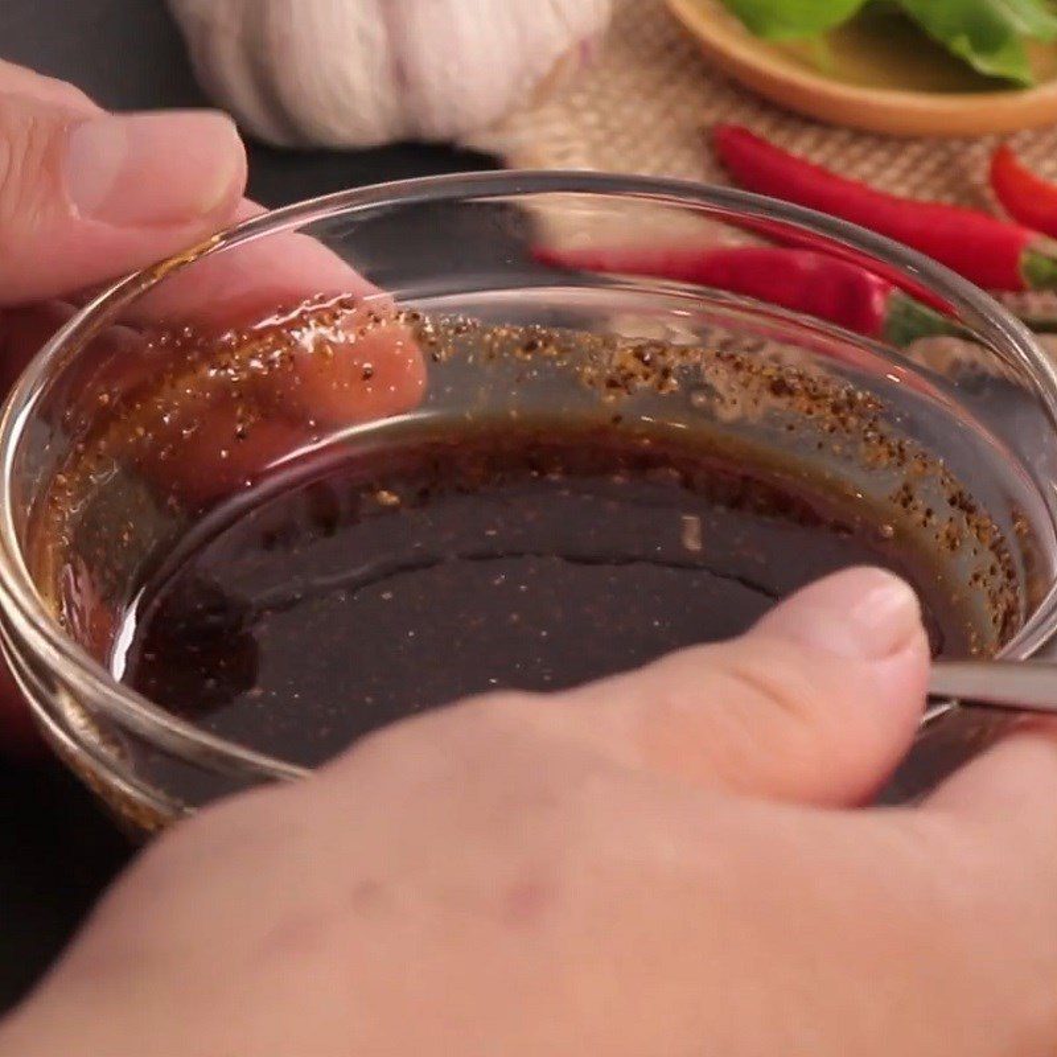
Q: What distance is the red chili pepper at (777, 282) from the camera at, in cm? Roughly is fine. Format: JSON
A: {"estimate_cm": 38}
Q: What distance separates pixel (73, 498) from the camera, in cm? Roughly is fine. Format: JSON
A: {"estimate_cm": 35}
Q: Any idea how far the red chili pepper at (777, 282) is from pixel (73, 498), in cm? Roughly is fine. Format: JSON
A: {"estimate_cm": 11}
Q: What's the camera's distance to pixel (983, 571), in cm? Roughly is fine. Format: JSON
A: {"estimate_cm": 35}
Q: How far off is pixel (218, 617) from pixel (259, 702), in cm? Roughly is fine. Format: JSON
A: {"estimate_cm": 2}
